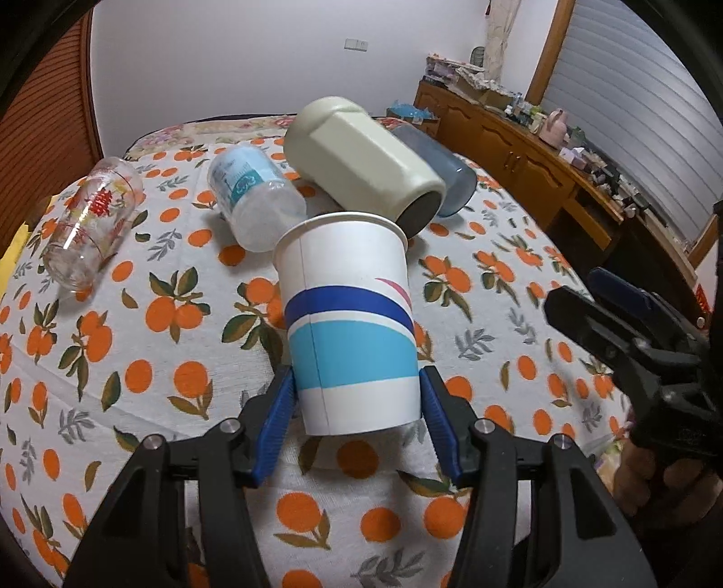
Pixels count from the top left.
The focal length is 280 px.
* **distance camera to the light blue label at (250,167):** 16.6 centimetres
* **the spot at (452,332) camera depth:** 18.7 centimetres
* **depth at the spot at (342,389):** 9.3 centimetres
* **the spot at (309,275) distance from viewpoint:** 10.7 centimetres
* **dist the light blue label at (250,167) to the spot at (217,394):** 14.7 centimetres
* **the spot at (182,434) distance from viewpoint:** 11.0 centimetres
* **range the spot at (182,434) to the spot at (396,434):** 11.5 centimetres
